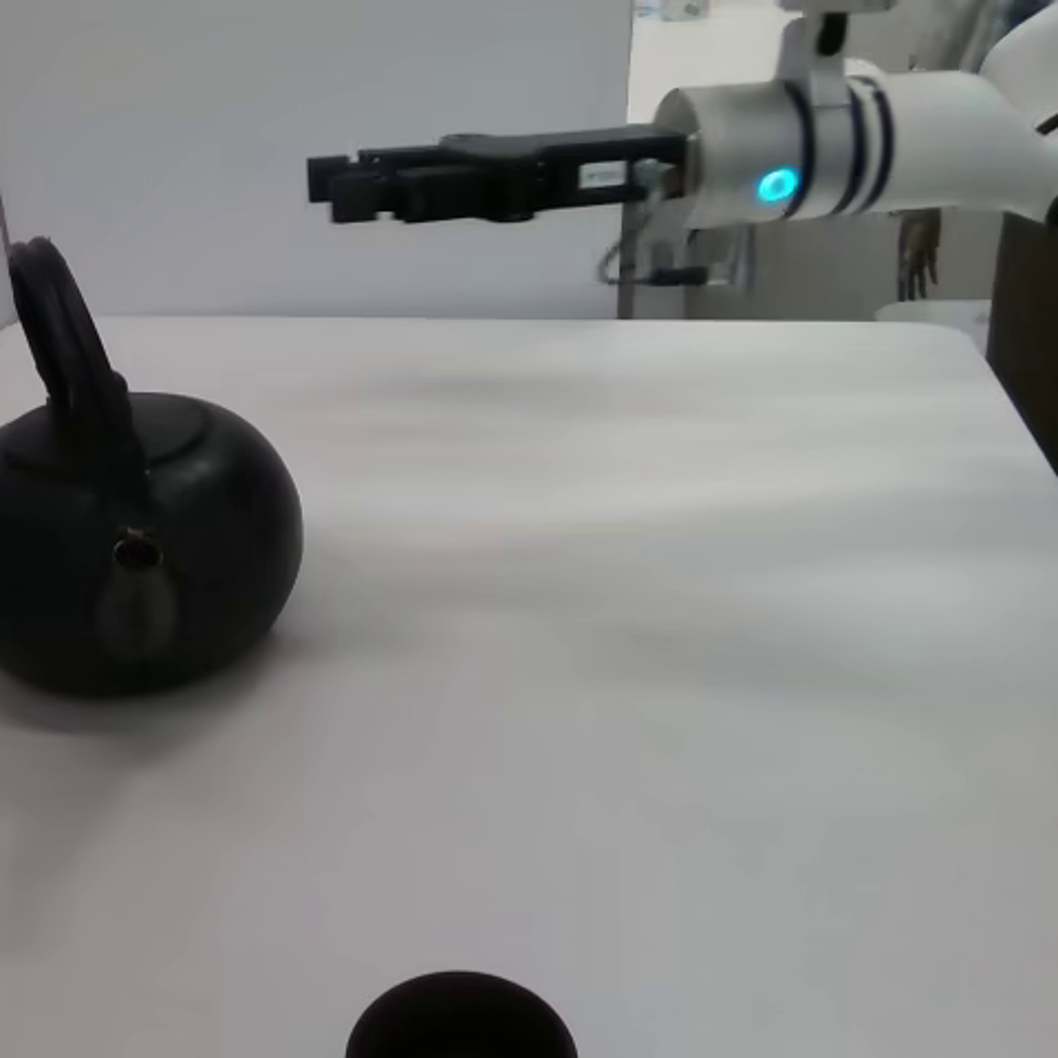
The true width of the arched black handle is 0.02m.
